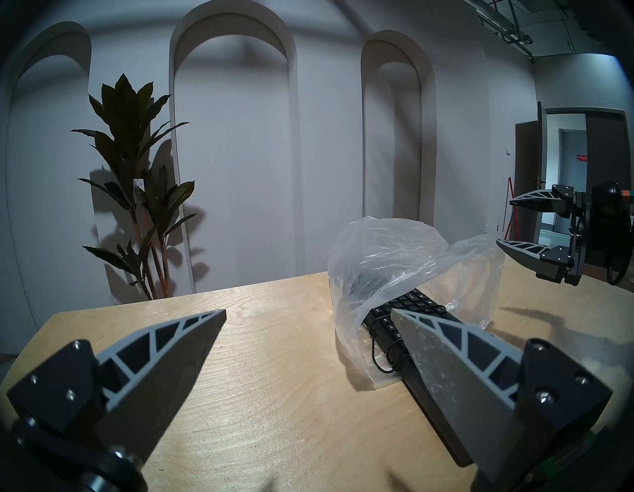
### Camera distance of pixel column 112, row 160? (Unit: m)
1.02 m

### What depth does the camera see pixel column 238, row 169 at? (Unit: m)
1.66 m

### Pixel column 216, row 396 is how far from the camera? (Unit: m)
0.24 m

